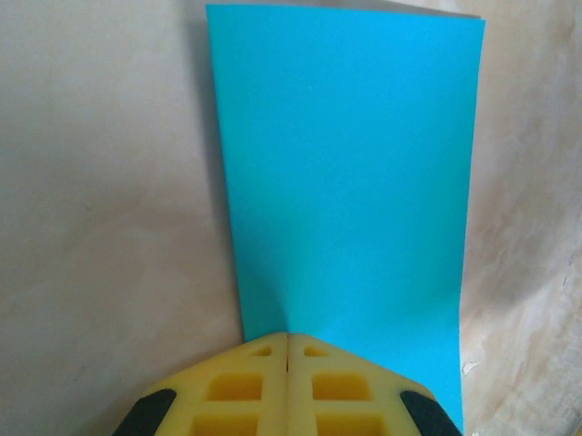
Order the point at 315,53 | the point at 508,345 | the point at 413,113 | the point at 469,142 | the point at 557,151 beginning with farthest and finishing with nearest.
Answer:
the point at 508,345, the point at 557,151, the point at 469,142, the point at 413,113, the point at 315,53

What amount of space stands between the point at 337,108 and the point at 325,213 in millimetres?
26

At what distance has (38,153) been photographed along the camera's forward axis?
0.178ft

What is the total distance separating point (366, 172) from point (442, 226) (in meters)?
0.05

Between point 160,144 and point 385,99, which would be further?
point 385,99

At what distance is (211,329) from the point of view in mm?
80

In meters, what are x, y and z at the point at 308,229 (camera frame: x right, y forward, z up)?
(0.004, 0.091, -0.003)

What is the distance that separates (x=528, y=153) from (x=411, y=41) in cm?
9.5

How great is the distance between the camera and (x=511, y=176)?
152 mm

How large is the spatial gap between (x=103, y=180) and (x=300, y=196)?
43mm

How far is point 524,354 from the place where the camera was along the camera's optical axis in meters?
0.22

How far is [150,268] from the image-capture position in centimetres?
6.9

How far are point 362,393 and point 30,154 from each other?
0.234ft

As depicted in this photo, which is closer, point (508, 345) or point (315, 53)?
point (315, 53)

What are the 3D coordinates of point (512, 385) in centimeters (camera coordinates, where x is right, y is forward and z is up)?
(13.4, 21.9, -10.2)

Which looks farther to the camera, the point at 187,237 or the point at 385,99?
the point at 385,99

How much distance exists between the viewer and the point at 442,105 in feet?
0.36

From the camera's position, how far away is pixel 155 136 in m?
0.06

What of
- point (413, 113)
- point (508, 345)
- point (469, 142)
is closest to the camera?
point (413, 113)

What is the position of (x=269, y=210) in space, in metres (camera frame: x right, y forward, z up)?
(-0.005, 0.082, 0.002)

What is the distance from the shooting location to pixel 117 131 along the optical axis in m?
0.06

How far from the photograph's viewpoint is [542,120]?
15.9cm

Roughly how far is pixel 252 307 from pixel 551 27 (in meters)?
0.16
